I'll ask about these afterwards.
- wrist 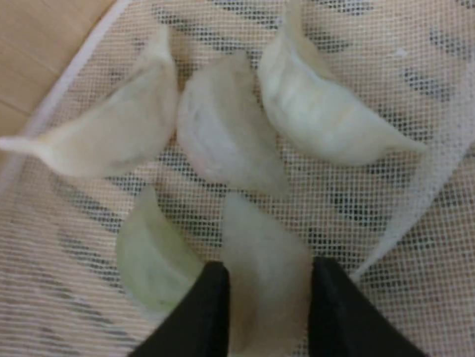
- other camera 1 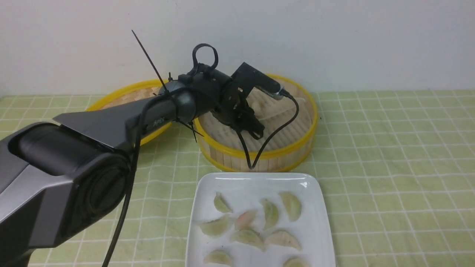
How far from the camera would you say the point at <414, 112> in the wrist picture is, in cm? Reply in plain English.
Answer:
Approximately 12.3 cm.
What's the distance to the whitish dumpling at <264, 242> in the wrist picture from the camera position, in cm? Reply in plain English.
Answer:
It's roughly 11.6 cm from the lens.
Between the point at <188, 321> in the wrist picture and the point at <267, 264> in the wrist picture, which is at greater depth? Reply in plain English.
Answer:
Farther: the point at <267, 264> in the wrist picture
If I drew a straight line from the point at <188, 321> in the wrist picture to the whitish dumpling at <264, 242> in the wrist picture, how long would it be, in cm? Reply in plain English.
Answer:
roughly 3.7 cm
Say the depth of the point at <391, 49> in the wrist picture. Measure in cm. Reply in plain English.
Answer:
Looks like 12.9 cm.
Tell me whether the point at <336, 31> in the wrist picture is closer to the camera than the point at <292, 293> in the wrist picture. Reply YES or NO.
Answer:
NO
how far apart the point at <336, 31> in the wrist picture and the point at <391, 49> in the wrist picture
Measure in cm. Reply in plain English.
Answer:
I get 1.7 cm.
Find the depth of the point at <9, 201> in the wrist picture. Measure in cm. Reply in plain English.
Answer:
The depth is 15.2 cm.
